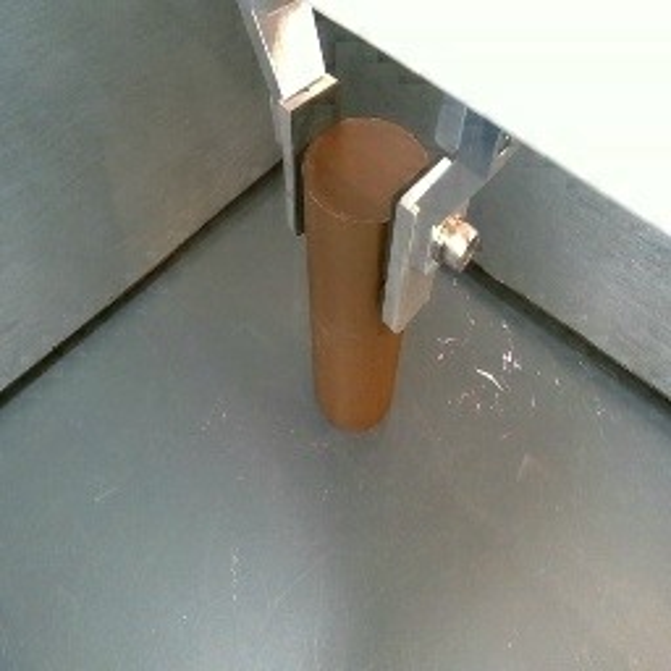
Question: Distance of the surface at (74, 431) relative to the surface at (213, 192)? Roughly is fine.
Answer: 13 cm

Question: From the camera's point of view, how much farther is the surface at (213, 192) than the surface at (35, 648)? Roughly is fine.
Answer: 10 cm

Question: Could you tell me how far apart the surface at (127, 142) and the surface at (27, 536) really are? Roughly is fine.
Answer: 16 cm

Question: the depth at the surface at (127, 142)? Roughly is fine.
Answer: 23 cm

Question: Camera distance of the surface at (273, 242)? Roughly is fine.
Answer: 26 cm

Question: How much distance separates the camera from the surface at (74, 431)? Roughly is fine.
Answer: 20 cm

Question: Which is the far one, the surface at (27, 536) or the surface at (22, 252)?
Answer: the surface at (22, 252)

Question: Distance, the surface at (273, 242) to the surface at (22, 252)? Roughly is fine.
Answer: 13 cm

